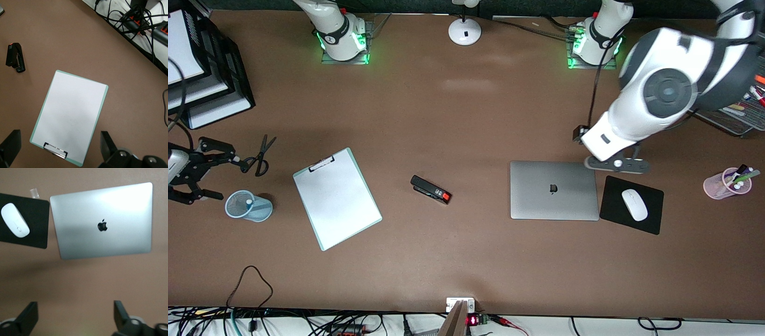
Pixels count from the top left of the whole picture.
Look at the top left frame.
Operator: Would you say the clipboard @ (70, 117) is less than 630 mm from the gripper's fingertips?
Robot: Yep
